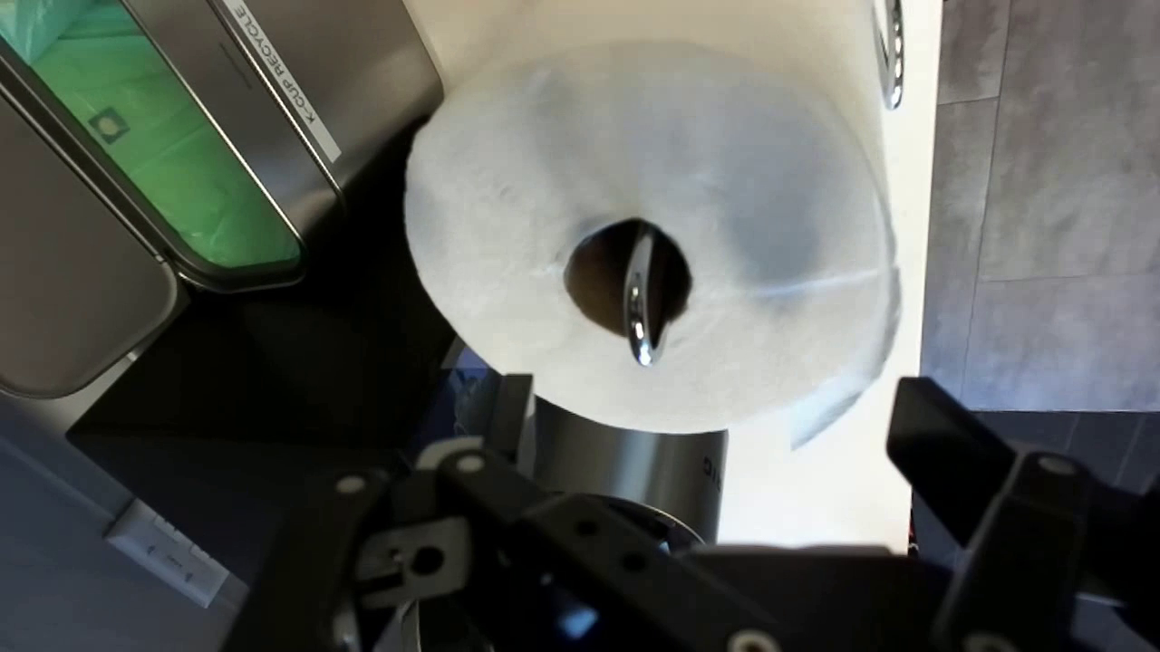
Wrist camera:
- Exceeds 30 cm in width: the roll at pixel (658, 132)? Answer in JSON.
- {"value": false}
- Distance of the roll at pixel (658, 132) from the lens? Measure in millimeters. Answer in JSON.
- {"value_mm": 164}
